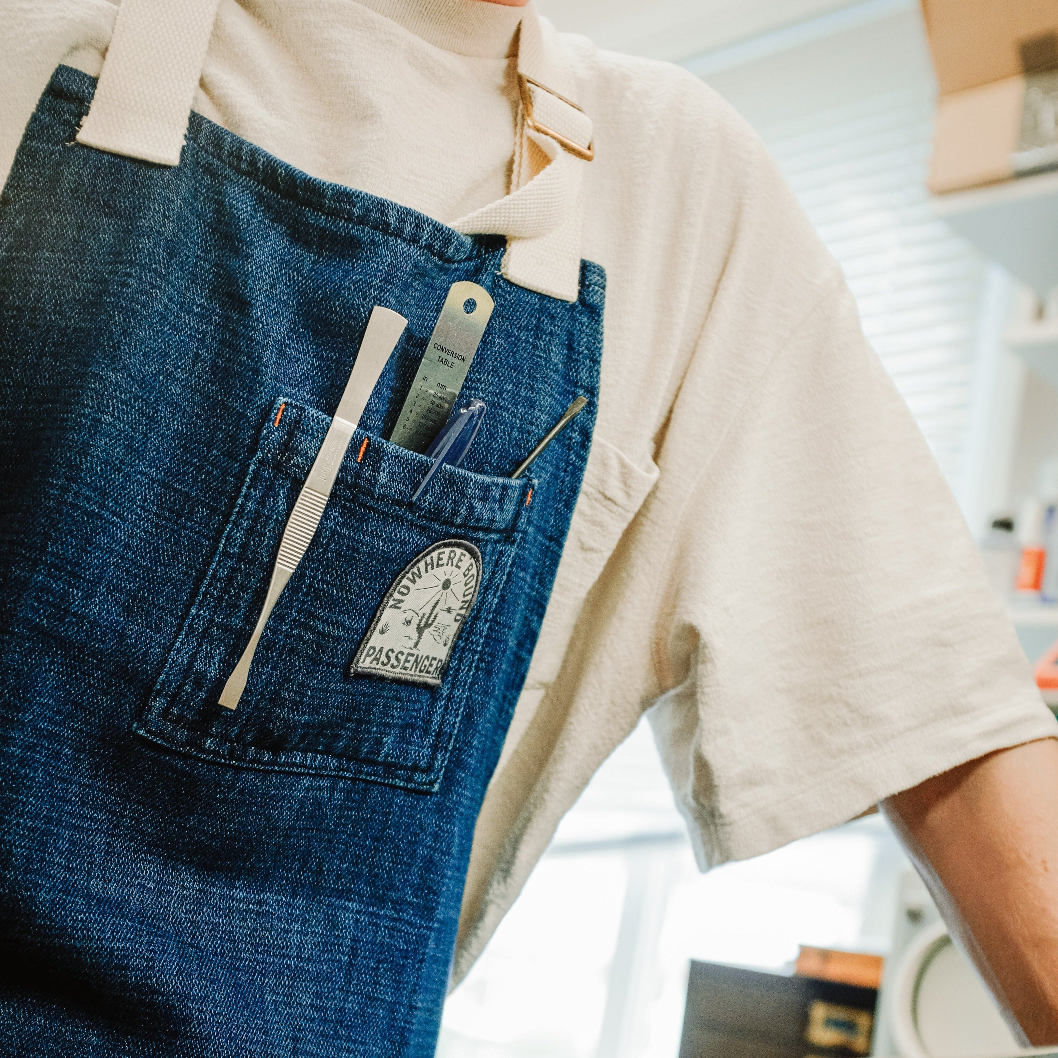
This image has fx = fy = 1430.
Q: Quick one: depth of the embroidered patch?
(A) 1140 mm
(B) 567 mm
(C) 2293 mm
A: (B) 567 mm
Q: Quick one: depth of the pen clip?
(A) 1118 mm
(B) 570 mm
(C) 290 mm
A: (B) 570 mm
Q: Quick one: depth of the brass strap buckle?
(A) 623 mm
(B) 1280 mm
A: (A) 623 mm
